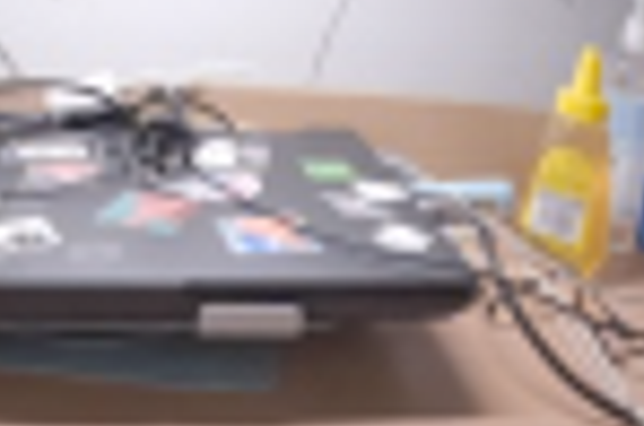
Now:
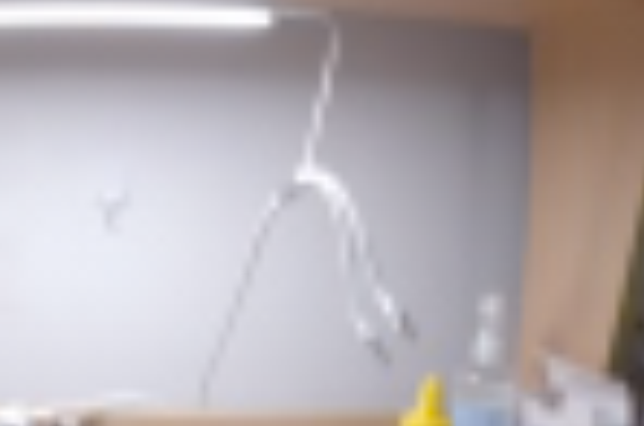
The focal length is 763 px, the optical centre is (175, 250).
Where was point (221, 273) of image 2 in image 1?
out of view
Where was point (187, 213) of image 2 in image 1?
out of view
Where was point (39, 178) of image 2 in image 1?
out of view
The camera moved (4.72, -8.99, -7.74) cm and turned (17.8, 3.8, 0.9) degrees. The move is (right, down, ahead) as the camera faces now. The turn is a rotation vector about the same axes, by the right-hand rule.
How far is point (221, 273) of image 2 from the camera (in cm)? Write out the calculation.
In image 1: out of view, so can't triangulate
Estimated depth ≈ 83.5 cm
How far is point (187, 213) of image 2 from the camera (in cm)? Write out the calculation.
In image 1: out of view, so can't triangulate
Estimated depth ≈ 82.6 cm
